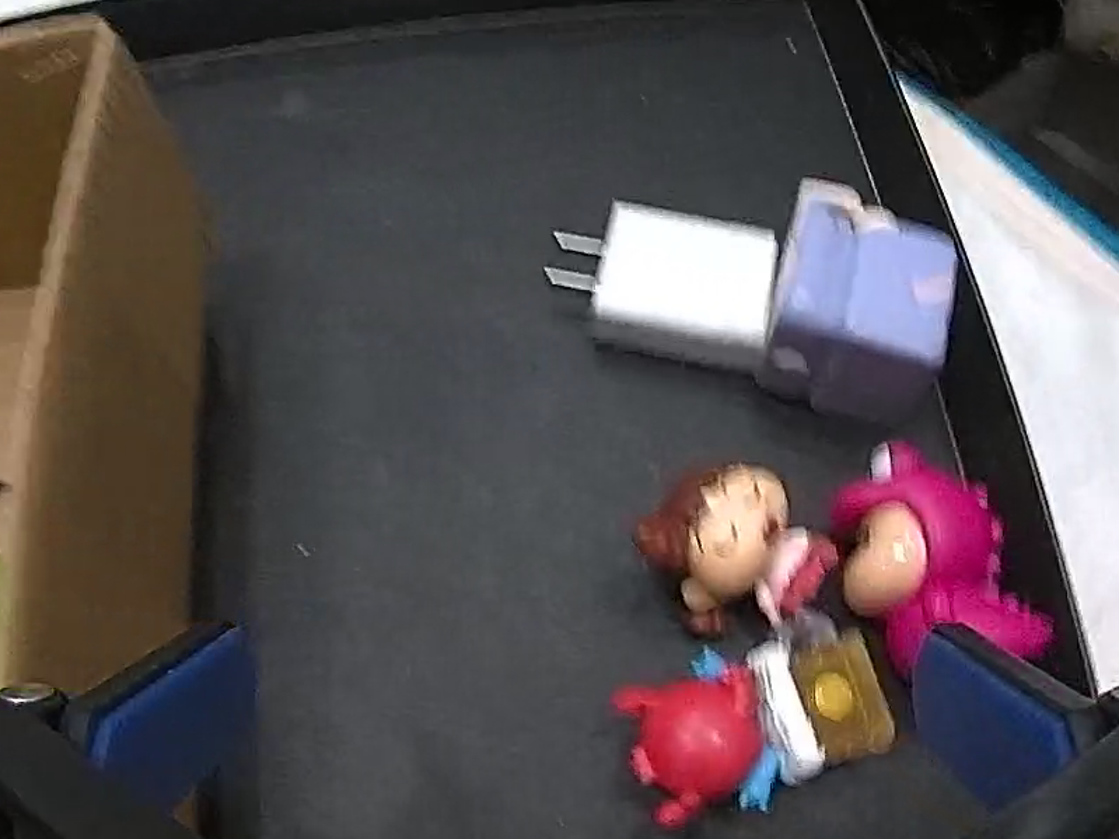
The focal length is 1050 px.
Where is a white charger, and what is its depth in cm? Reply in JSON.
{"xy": [671, 290], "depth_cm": 28.2}
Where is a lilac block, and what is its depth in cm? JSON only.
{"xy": [867, 311], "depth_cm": 25.5}
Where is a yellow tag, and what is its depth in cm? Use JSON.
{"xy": [846, 696], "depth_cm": 22.8}
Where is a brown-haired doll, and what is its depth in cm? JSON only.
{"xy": [713, 542], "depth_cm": 23.9}
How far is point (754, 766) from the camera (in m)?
0.223
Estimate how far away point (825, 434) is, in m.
0.283
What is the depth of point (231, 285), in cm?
30.5
